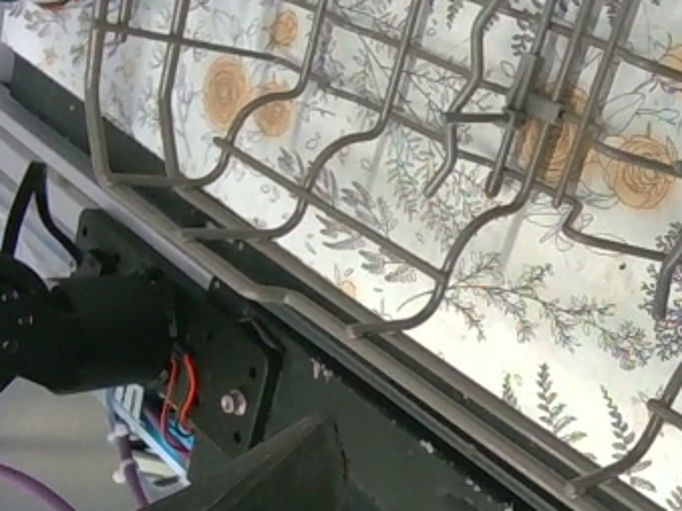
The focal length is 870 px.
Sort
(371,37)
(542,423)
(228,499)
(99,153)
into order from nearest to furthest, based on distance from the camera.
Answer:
(228,499) → (542,423) → (371,37) → (99,153)

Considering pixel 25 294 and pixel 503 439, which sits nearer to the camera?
pixel 503 439

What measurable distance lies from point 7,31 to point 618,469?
0.561m

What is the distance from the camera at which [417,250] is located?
0.394 m

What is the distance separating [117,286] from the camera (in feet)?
1.667

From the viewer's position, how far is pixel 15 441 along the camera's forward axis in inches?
27.70

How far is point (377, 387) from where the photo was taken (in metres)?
0.418

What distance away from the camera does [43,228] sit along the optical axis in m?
0.643

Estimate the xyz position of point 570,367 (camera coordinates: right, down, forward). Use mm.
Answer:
(90, 44, 334)

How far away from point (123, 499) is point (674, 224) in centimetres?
42.3

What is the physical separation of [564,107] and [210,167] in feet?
0.773

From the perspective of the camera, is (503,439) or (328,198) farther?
(328,198)

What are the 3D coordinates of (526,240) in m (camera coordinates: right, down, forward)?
(0.075, -0.006, 0.348)

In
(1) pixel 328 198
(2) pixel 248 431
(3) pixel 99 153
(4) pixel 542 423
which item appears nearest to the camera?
(4) pixel 542 423

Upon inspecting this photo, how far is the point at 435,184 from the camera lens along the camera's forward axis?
1.245 ft

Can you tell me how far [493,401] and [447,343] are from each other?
35mm

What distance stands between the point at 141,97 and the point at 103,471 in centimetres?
24.2

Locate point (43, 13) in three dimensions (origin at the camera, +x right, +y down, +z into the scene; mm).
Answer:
(-186, -156, 639)

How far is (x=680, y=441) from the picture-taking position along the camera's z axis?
298 millimetres

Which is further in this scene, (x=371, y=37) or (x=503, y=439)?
(x=371, y=37)

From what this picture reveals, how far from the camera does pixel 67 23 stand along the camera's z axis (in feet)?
2.021

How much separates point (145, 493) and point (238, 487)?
48.5 centimetres

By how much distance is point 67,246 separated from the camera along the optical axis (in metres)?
0.593
